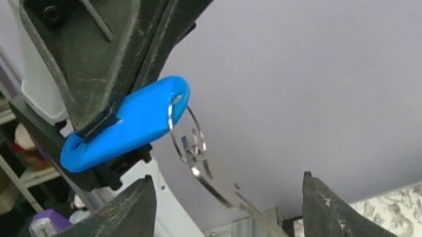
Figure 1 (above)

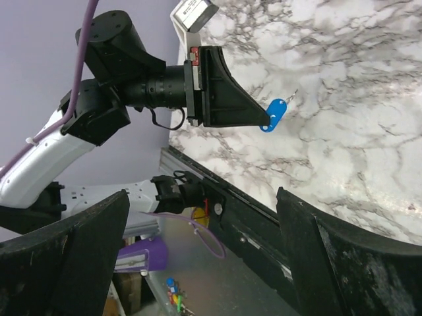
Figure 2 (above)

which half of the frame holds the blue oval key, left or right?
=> right
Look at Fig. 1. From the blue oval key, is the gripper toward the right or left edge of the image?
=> right
